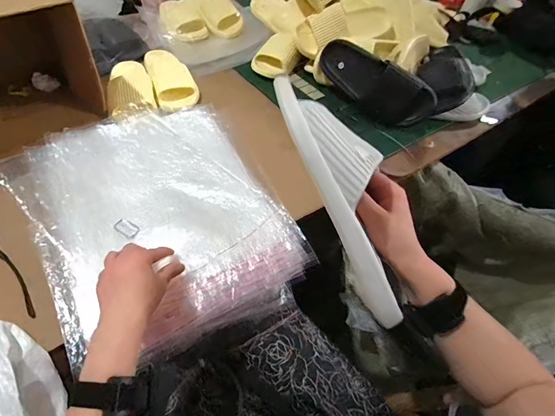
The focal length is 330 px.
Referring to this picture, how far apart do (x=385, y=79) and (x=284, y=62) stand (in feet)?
0.91

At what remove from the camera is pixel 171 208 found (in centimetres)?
55.1

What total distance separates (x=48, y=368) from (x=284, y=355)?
1.102ft

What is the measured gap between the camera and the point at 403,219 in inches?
15.65

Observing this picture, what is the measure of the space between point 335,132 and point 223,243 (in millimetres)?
270

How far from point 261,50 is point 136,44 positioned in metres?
0.36

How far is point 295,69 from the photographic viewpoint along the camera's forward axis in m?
0.90

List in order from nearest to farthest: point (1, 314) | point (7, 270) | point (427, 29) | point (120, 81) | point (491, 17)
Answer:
point (1, 314)
point (7, 270)
point (120, 81)
point (427, 29)
point (491, 17)

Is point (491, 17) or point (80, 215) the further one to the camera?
point (491, 17)

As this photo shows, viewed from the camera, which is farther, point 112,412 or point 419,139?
point 419,139

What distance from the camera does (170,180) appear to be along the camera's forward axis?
1.916 ft

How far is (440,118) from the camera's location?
86.3cm

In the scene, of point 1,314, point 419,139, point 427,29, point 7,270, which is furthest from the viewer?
point 427,29

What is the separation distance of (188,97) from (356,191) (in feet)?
1.98

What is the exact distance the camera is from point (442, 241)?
35.02 inches

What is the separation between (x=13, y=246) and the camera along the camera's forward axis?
50.2 cm

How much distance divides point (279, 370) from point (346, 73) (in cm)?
67.0

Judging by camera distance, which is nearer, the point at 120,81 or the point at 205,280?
the point at 205,280

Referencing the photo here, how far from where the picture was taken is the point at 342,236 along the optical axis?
31.8 cm

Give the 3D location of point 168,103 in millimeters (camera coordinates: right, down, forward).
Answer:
(-263, -250, 767)

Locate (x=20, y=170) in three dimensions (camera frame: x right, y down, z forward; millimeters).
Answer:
(-431, -63, 521)

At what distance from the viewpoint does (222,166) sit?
23.93 inches

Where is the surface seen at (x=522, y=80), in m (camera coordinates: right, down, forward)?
(0.880, -0.462, 1.244)
